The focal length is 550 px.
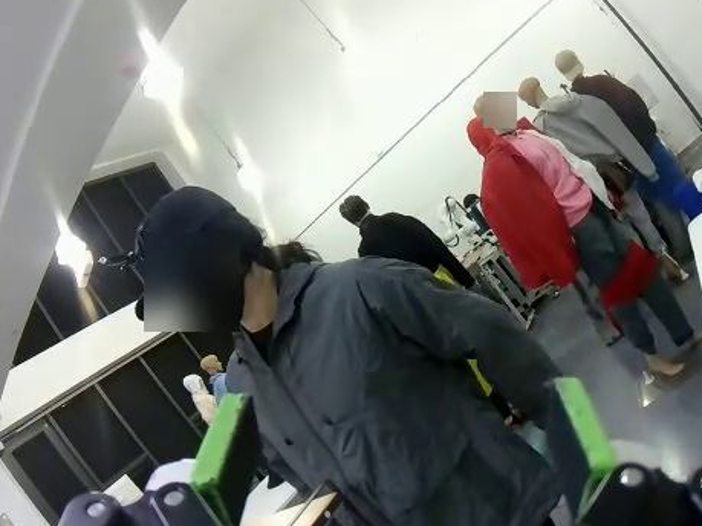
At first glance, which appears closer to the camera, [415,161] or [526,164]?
[526,164]

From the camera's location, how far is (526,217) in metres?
2.267

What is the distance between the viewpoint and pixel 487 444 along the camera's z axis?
0.853 metres

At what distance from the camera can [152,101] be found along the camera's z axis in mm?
6758

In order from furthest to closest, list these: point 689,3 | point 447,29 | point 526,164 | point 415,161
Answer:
point 415,161 > point 447,29 > point 689,3 > point 526,164

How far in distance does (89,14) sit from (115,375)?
243.87 inches

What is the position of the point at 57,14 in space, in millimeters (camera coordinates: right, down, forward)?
(-1117, -914, 1716)

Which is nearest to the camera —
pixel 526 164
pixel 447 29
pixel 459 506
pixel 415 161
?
pixel 459 506

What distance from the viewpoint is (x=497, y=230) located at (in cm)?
237.7

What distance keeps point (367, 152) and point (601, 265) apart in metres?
4.122

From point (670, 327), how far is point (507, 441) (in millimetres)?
1851

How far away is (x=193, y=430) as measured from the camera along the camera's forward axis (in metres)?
7.123

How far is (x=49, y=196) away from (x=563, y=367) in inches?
128.19

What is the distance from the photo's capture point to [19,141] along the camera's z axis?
2.149 metres

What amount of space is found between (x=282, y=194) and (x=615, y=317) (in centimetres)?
485.4

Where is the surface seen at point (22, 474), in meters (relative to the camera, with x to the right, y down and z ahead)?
(-3.981, 2.575, 5.483)

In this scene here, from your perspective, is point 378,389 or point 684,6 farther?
point 684,6

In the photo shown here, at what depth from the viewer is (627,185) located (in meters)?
2.920

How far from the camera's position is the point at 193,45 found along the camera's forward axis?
20.528 ft

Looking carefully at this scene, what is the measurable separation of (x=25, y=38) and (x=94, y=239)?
5.305 m

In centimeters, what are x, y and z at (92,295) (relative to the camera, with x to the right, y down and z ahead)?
(-321.3, 42.9, 633.7)

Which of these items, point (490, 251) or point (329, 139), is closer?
point (490, 251)

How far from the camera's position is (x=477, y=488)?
0.837 metres
